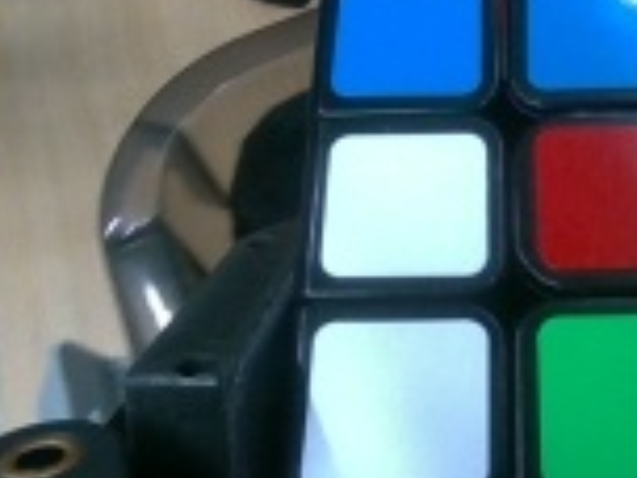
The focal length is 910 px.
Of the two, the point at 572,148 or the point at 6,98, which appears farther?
the point at 6,98

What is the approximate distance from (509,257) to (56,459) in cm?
4.1

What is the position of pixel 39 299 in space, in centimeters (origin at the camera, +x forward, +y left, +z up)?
(31.9, 8.7, -2.0)

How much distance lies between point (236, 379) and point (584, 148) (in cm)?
4.0

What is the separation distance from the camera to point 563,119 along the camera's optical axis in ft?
0.289

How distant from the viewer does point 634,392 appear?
2.94 inches

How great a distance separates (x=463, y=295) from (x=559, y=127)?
2.0 cm

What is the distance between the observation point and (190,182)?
16.8 centimetres

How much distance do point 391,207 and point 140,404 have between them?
2.9cm

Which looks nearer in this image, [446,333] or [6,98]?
[446,333]

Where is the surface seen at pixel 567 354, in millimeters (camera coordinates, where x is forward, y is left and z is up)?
(77, -22, -10)

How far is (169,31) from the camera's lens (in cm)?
37.9

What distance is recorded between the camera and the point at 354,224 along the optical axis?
8.7 centimetres

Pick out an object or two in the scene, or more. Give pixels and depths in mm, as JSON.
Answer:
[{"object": "glossy multicoloured puzzle cube", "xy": [626, 245], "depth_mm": 81}]

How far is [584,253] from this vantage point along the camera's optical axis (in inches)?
3.20

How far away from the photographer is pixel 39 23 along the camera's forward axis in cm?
39.8

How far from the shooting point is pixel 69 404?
0.174m
